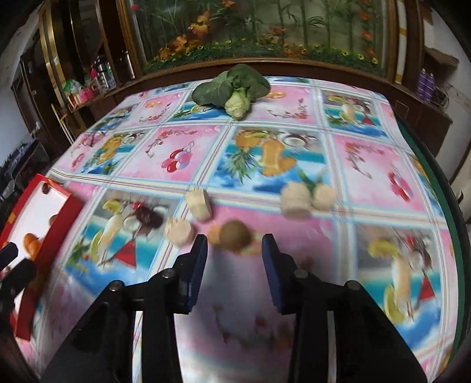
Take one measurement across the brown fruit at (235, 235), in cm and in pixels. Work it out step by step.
Physical size ≈ 2.4 cm
Opposite edges: (219, 235), (251, 235)
Size in the image = 251 - 219 = 32 px
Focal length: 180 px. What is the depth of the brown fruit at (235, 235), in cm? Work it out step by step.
Distance = focal length * physical size / size in the image = 180 * 2.4 / 32 = 13.5 cm
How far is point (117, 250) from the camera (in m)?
0.145
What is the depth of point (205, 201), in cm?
14.6
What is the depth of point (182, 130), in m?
0.276
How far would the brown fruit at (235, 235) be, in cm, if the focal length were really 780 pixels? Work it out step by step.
Distance = focal length * physical size / size in the image = 780 * 2.4 / 32 = 58.5 cm
